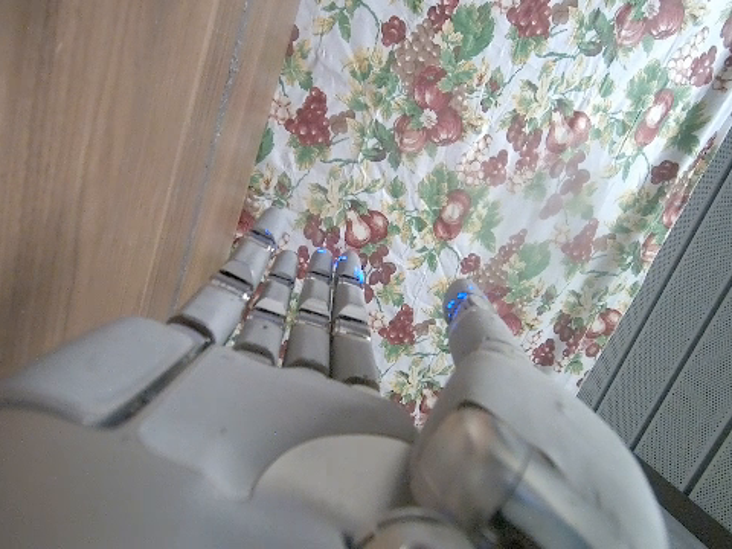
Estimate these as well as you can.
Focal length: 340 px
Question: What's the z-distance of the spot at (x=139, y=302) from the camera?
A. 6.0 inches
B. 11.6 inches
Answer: B. 11.6 inches

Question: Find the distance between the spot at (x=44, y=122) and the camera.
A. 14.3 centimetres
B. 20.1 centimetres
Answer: A. 14.3 centimetres

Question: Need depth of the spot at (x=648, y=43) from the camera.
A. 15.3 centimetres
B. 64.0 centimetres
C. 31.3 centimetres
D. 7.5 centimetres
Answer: B. 64.0 centimetres

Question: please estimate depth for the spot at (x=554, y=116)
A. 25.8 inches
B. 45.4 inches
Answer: A. 25.8 inches

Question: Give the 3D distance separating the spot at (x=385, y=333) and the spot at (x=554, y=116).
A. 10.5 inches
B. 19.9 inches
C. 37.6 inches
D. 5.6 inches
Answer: B. 19.9 inches

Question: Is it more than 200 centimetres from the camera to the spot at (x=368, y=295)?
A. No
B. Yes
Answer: A. No

